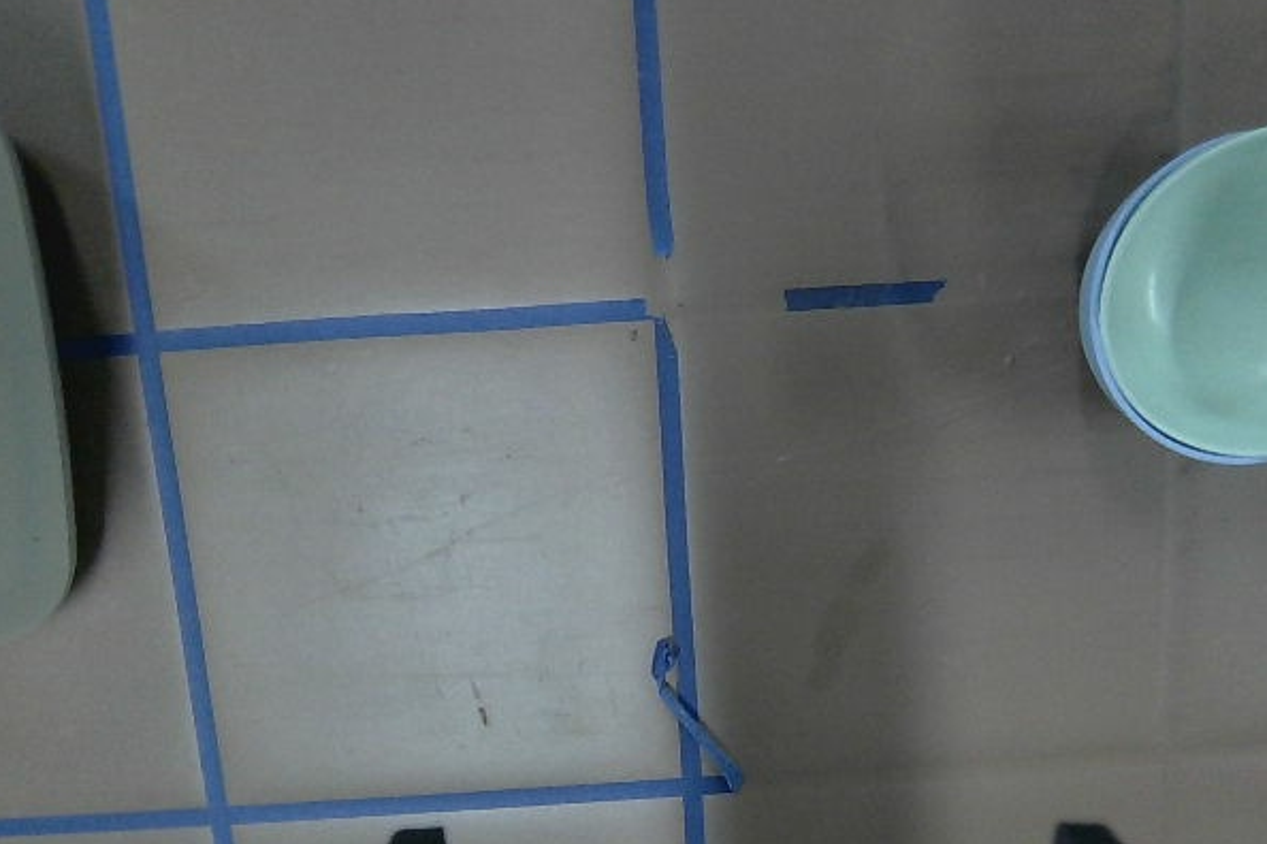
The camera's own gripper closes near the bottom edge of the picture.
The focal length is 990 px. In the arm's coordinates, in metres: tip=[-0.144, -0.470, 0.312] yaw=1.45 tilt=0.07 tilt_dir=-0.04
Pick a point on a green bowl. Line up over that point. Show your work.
Green bowl: pixel (1246, 310)
Where the gripper would land: (702, 483)
Offset right in the picture ~ 0.244 m
Offset up in the picture ~ 0.081 m
Picture right, in the arm's axes = (cos(yaw), sin(yaw)) = (cos(1.45), sin(1.45)) = (0.121, 0.993)
Picture up, in the arm's axes = (-sin(yaw), cos(yaw)) = (-0.993, 0.121)
Move = offset right * picture right + offset up * picture up = 0.244 * (0.121, 0.993) + 0.081 * (-0.993, 0.121) = (-0.051, 0.252) m
New position = tip + move = (-0.144, -0.470) + (-0.051, 0.252) = (-0.195, -0.218) m
Distance to move = sqrt((-0.051)**2 + 0.252**2) = 0.257 m
Lined up before the move (within 0.02 m)? 0.257 >= 0.02, so no
